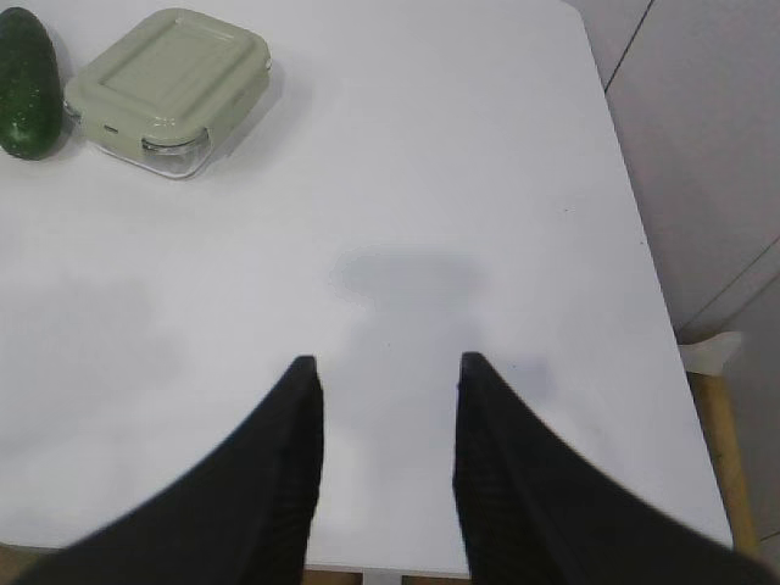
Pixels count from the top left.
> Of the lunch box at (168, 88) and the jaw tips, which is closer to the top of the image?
the lunch box at (168, 88)
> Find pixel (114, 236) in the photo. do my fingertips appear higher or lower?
lower
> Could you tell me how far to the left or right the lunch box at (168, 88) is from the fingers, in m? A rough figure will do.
left by 0.14 m
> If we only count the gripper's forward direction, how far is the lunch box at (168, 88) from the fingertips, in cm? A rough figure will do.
approx. 32 cm
